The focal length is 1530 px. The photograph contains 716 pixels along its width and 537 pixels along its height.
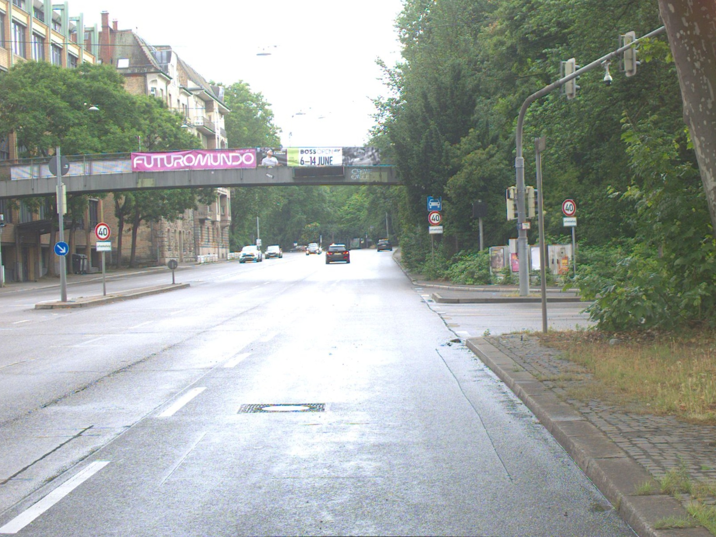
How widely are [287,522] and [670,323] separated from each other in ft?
47.7

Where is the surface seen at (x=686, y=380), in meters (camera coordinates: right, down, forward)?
(3.13, 1.06, 14.63)

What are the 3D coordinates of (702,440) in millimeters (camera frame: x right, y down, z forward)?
(2436, 1208, 10844)

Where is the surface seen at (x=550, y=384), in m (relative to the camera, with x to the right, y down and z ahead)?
(1.95, 1.17, 15.52)

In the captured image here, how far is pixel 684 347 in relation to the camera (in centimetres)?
1991

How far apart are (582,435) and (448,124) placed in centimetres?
5106

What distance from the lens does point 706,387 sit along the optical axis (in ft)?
45.8

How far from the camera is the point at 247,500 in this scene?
9.43 m

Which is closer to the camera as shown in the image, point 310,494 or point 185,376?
point 310,494

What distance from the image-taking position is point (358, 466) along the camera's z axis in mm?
10787

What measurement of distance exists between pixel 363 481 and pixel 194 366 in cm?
1038

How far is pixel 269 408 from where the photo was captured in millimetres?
14861

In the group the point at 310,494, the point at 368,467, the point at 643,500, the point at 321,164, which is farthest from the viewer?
the point at 321,164

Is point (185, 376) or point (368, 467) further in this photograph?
point (185, 376)

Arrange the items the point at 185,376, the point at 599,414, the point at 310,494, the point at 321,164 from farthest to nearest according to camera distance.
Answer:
the point at 321,164 → the point at 185,376 → the point at 599,414 → the point at 310,494

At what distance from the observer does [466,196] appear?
61.3 m

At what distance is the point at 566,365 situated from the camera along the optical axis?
17770 mm

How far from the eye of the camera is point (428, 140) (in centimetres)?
6558

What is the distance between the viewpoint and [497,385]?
16.8 metres

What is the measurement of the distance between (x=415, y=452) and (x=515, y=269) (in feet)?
147

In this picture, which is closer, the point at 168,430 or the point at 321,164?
the point at 168,430

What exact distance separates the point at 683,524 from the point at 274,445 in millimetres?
4845

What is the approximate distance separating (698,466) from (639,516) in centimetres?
169
